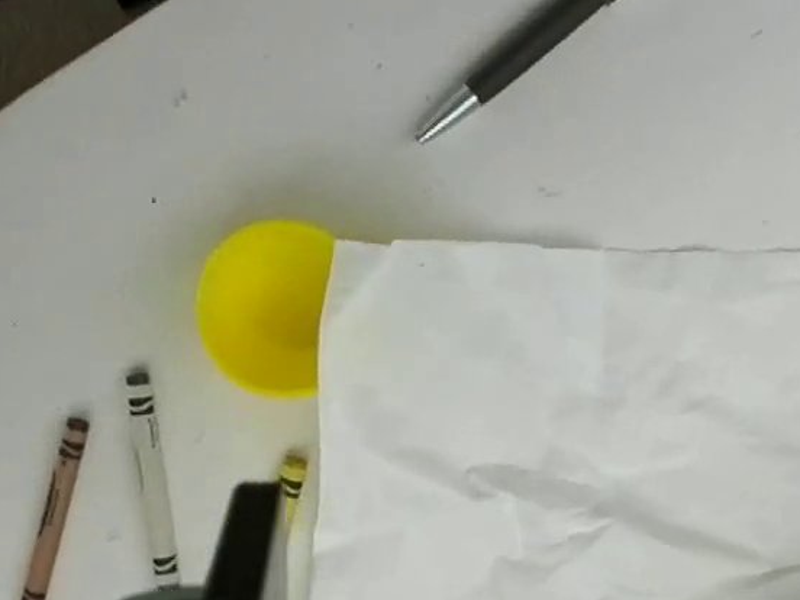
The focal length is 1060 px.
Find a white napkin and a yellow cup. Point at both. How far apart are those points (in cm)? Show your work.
White napkin: pixel (583, 528), depth ≈ 38.3 cm
Yellow cup: pixel (268, 264), depth ≈ 37.1 cm
Difference in the image plane ≈ 14.6 cm
Depth difference = 38.3 − 37.1 = 1.2 cm
Straight-line distance = √(difference in the image plane² + depth difference²) = √(14.6² + 1.2²) = 14.6 cm
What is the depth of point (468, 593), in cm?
39.2
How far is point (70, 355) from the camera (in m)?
0.400
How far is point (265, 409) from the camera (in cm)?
39.3
